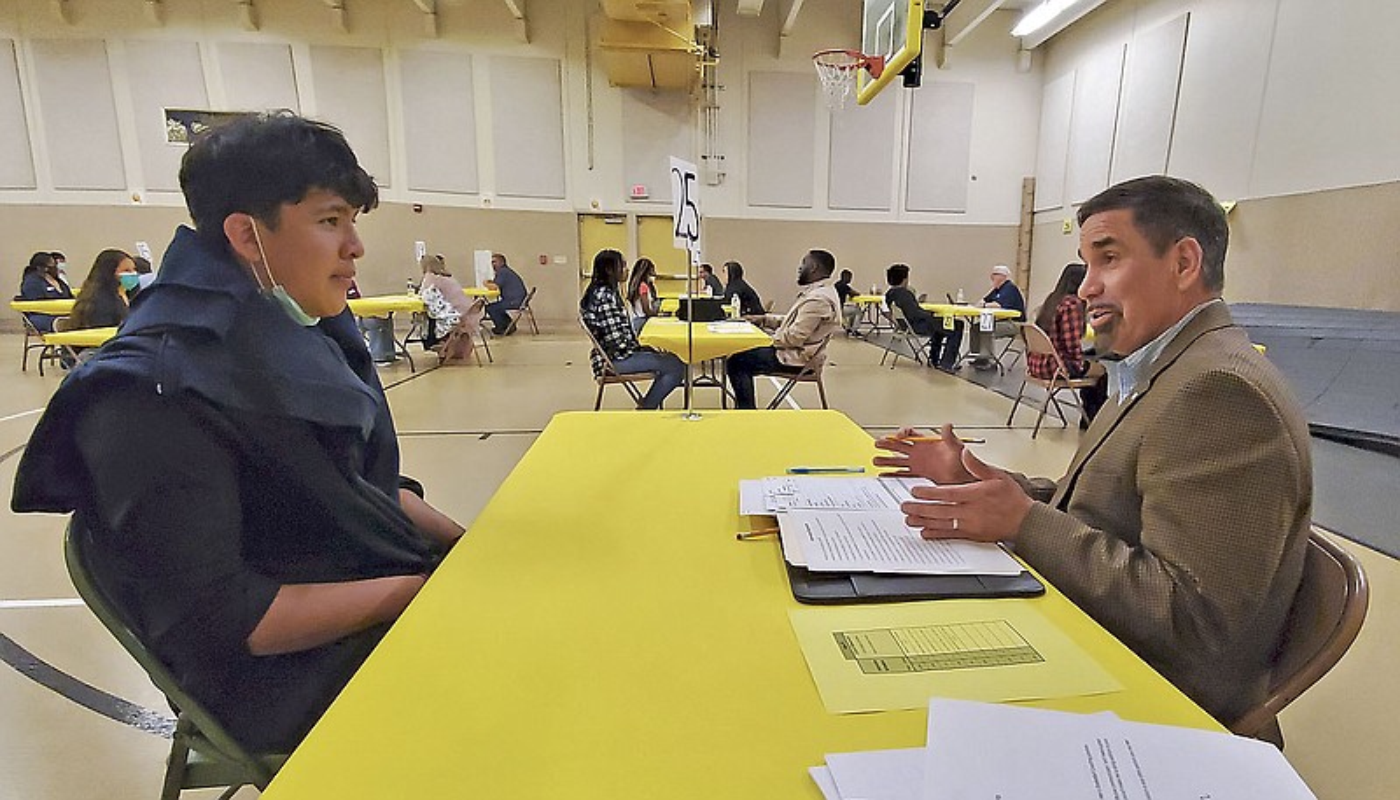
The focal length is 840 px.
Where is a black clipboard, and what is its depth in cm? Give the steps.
Location: (905, 585)
Edge pixels: (793, 585), (1042, 585)
Span in pixels = 1042 − 793 = 249 px
Actual span ≈ 27.3 cm
Distance = focal length × actual span ÷ span in pixels = 840 × 27.3 ÷ 249 = 92.1 cm
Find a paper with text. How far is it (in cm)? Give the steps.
Location: (882, 547)
Edge pixels: (779, 531), (1019, 564)
Span in pixels = √((1019 − 779)² + (564 − 531)²) = 242 px
Actual span ≈ 29.1 cm
Distance = focal length × actual span ÷ span in pixels = 840 × 29.1 ÷ 242 = 101.0 cm
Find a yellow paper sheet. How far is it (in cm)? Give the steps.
Location: (940, 655)
Edge pixels: (804, 648), (1112, 676)
Span in pixels = √((1112 − 804)² + (676 − 648)²) = 309 px
Actual span ≈ 29.5 cm
Distance = focal length × actual span ÷ span in pixels = 840 × 29.5 ÷ 309 = 80.2 cm
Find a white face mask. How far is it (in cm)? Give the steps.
Location: (279, 287)
Edge pixels: (249, 217), (303, 326)
Span in pixels = √((303 − 249)² + (326 − 217)²) = 122 px
Actual span ≈ 15.2 cm
Distance = focal length × actual span ÷ span in pixels = 840 × 15.2 ÷ 122 = 104.7 cm
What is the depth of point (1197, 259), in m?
1.150
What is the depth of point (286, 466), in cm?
99.3
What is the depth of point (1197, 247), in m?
1.148
